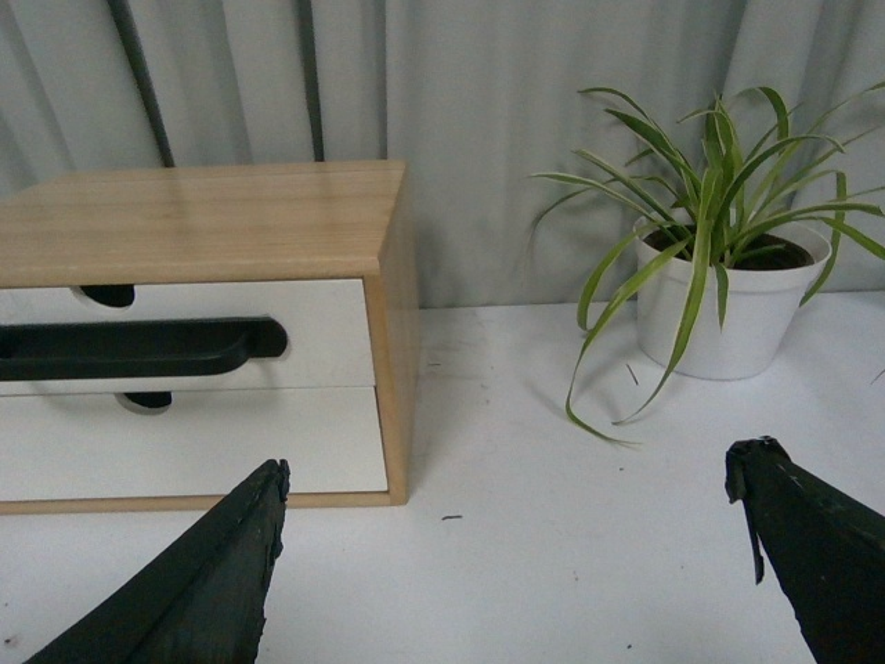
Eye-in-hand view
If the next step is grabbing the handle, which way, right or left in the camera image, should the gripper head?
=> left
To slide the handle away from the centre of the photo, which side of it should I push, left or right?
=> right
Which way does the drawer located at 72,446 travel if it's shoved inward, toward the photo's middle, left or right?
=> right
